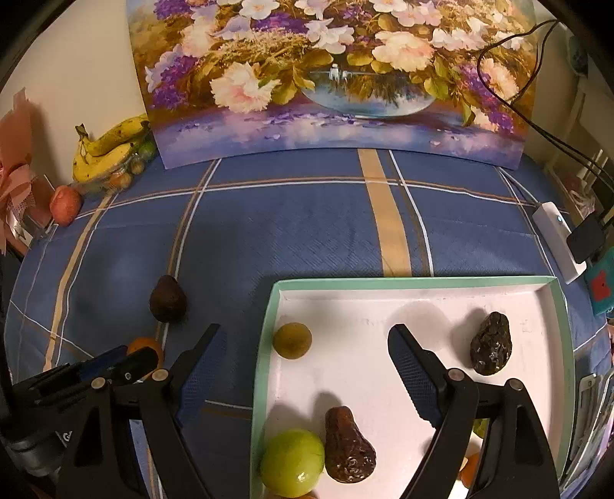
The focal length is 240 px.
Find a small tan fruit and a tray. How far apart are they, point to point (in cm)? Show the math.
Small tan fruit: at (292, 338), depth ≈ 15.1 cm
Tray: at (348, 368), depth ≈ 15.6 cm
Offset in the image plane ≈ 4.7 cm
Depth offset = 15.6 − 15.1 = 0.5 cm
Distance = √(offset in the image plane² + depth offset²) = √(4.7² + 0.5²) = 4.7 cm
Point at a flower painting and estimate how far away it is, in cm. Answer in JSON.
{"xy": [235, 76], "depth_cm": 21.0}
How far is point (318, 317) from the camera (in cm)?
17.6
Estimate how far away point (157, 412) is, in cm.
5.1
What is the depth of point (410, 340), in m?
0.091
